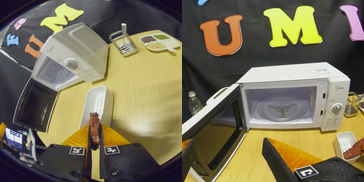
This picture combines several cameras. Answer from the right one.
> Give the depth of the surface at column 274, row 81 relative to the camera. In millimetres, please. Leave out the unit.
440
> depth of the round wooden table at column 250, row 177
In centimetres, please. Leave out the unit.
31.7
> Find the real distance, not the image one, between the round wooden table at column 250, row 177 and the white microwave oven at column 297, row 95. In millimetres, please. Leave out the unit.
458
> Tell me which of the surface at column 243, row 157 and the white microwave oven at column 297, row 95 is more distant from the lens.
white microwave oven at column 297, row 95
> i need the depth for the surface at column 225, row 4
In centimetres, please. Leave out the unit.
67.7
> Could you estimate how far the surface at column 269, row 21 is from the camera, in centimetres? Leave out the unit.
73.6
